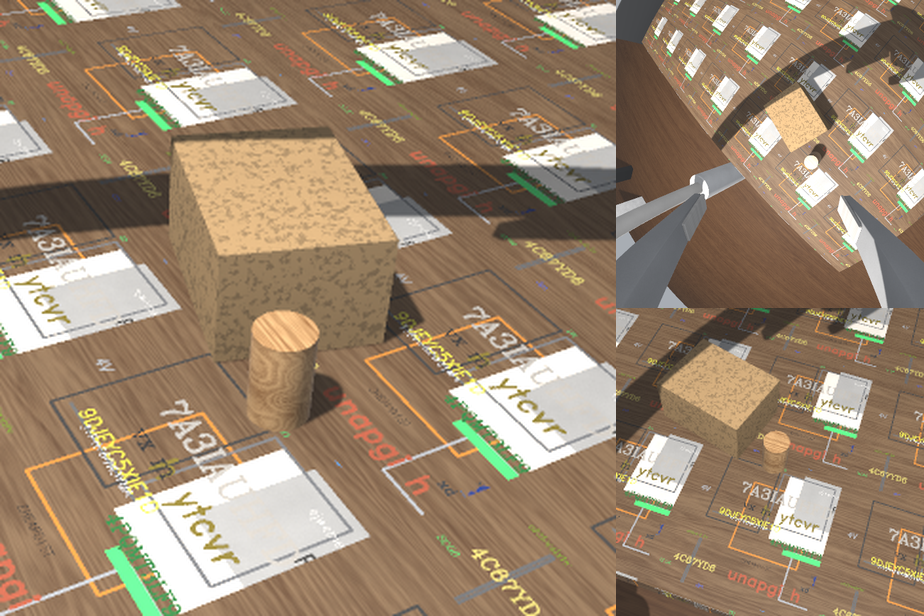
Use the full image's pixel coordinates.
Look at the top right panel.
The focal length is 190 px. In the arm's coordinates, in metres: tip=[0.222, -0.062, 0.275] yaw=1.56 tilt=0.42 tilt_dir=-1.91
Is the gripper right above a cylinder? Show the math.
Cylinder: at (812, 160)
Spot straight below the gripper: (827, 143)
Error right in the picture ≈ -0.024 m
Error up in the picture ≈ -0.031 m
Picture right, in the arm's axes = (cos(yaw), sin(yaw)) = (cos(1.56), sin(1.56)) = (0.011, 1.000)
Picture up, in the arm's axes = (-sin(yaw), cos(yaw)) = (-1.000, 0.011)
Move = error right * picture right + error up * picture up = -0.024 * (0.011, 1.000) + (-0.031) * (-1.000, 0.011) = (0.031, -0.024) m
Target = tip + move = (0.222, -0.062) + (0.031, -0.024) = (0.253, -0.086) m
Distance to move = sqrt(0.031^2 + (-0.024)^2) = 0.039 m
Lined up (within 0.02 m)? 0.039 >= 0.02, so no
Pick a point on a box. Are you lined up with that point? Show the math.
Box: at (796, 116)
Spot straight below the gripper: (827, 143)
Error right in the picture ≈ -0.057 m
Error up in the picture ≈ 0.058 m
Picture right, in the arm's axes = (cos(yaw), sin(yaw)) = (cos(1.56), sin(1.56)) = (0.011, 1.000)
Picture up, in the arm's axes = (-sin(yaw), cos(yaw)) = (-1.000, 0.011)
Move = error right * picture right + error up * picture up = -0.057 * (0.011, 1.000) + 0.058 * (-1.000, 0.011) = (-0.059, -0.056) m
Target = tip + move = (0.222, -0.062) + (-0.059, -0.056) = (0.163, -0.118) m
Distance to move = sqrt((-0.059)^2 + (-0.056)^2) = 0.081 m
Lined up (within 0.02 m)? 0.081 >= 0.02, so no
